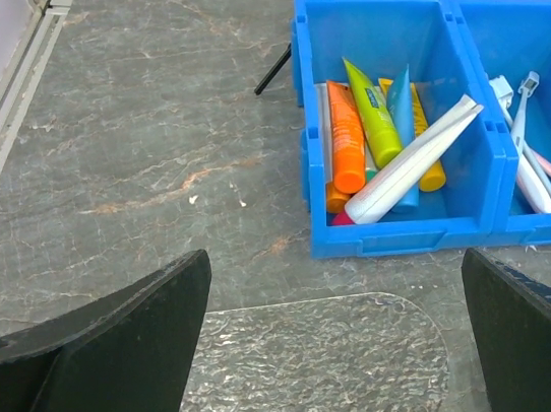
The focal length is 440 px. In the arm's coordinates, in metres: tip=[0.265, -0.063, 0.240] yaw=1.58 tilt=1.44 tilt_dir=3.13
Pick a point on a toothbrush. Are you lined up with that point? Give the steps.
Toothbrush: pixel (533, 189)
Where the gripper would land if lowered vertically: (312, 385)
Gap right in the image ≈ 0.199 m
Gap up in the image ≈ 0.163 m
Image right, in the arm's axes = (cos(yaw), sin(yaw)) = (cos(1.58), sin(1.58)) = (-0.009, 1.000)
Image up, in the arm's axes = (-sin(yaw), cos(yaw)) = (-1.000, -0.009)
Move = gap right * image right + gap up * image up = 0.199 * (-0.009, 1.000) + 0.163 * (-1.000, -0.009) = (-0.165, 0.198) m
Target = tip + move = (0.265, -0.063) + (-0.165, 0.198) = (0.100, 0.135) m
Distance to move = sqrt((-0.165)^2 + 0.198^2) = 0.258 m
Lined up (within 0.02 m)? 0.258 >= 0.02, so no
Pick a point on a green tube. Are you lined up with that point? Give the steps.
Green tube: pixel (380, 133)
Where the gripper would land if lowered vertically: (312, 385)
Gap right in the image ≈ 0.055 m
Gap up in the image ≈ 0.206 m
Image right, in the arm's axes = (cos(yaw), sin(yaw)) = (cos(1.58), sin(1.58)) = (-0.009, 1.000)
Image up, in the arm's axes = (-sin(yaw), cos(yaw)) = (-1.000, -0.009)
Move = gap right * image right + gap up * image up = 0.055 * (-0.009, 1.000) + 0.206 * (-1.000, -0.009) = (-0.206, 0.053) m
Target = tip + move = (0.265, -0.063) + (-0.206, 0.053) = (0.059, -0.010) m
Distance to move = sqrt((-0.206)^2 + 0.053^2) = 0.213 m
Lined up (within 0.02 m)? 0.213 >= 0.02, so no
